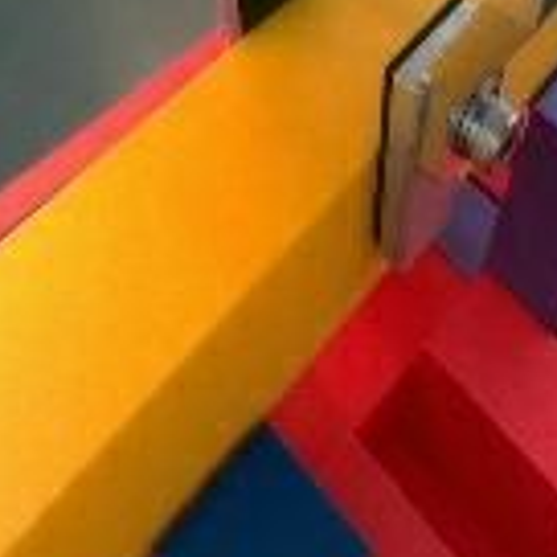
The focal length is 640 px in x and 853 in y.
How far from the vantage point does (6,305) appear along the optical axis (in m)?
0.10

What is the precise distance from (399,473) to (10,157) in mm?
214

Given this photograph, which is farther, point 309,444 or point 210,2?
point 210,2

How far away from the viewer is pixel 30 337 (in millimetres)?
100

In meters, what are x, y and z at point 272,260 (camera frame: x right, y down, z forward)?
(-0.001, -0.002, 0.107)

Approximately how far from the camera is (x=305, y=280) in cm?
11.9

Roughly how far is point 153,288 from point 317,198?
3.1 cm

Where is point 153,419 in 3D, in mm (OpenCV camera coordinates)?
(-19, 16, 99)

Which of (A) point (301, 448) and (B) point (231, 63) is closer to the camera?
(B) point (231, 63)

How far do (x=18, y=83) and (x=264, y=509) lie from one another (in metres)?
0.27

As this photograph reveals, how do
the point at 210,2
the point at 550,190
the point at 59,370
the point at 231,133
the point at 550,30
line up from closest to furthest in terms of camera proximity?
1. the point at 59,370
2. the point at 231,133
3. the point at 550,30
4. the point at 550,190
5. the point at 210,2

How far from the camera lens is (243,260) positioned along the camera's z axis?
10.7 cm

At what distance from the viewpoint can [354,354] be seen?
21.4 cm

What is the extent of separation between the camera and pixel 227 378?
11.2 cm

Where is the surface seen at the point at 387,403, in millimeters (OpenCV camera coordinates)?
(37, 32, 215)

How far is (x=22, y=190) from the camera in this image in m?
0.23

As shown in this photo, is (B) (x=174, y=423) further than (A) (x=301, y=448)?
No

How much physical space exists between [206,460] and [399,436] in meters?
0.13

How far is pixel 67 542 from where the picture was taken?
0.10 meters

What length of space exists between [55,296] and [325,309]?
0.176 ft

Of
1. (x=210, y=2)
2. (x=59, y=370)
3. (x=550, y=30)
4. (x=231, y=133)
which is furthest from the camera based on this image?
(x=210, y=2)

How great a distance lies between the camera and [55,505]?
8.9 cm

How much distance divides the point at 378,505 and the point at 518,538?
6.2 centimetres
